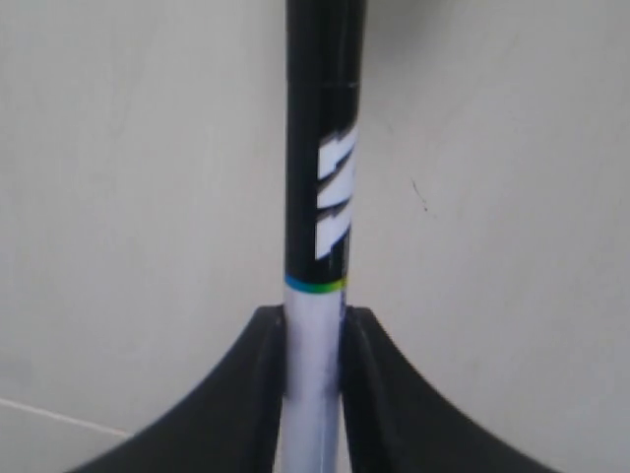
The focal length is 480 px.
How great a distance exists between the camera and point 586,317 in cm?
26.6

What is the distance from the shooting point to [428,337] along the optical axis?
0.291 m

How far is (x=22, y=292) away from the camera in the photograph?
0.324 m

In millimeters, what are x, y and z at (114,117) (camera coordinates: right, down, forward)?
(-101, -49, 248)

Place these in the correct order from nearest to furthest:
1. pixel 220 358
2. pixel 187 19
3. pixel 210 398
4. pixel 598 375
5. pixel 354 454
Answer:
pixel 210 398
pixel 354 454
pixel 187 19
pixel 598 375
pixel 220 358

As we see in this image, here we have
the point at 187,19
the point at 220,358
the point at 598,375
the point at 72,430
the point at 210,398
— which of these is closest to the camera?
the point at 210,398

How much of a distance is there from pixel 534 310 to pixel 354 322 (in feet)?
0.659

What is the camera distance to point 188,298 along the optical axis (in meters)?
0.304

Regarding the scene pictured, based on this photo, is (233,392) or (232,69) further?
(232,69)

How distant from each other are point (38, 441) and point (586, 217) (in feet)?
1.489

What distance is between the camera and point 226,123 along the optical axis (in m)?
0.240

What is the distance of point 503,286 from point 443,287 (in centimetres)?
3.1

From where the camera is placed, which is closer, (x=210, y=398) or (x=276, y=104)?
(x=210, y=398)

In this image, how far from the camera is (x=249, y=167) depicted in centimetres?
25.0

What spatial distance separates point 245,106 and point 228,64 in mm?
21

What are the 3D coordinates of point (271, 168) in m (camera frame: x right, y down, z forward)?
(-0.022, -0.024, 0.249)

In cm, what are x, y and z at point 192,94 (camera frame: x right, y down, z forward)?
(-5.8, -5.8, 23.5)

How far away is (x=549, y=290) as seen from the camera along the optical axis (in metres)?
0.260

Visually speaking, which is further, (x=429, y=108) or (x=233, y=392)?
(x=429, y=108)

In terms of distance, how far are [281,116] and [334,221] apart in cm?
14.7

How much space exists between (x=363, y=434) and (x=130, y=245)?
0.236m

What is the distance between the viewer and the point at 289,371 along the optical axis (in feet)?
0.360

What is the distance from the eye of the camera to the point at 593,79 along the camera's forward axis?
204mm
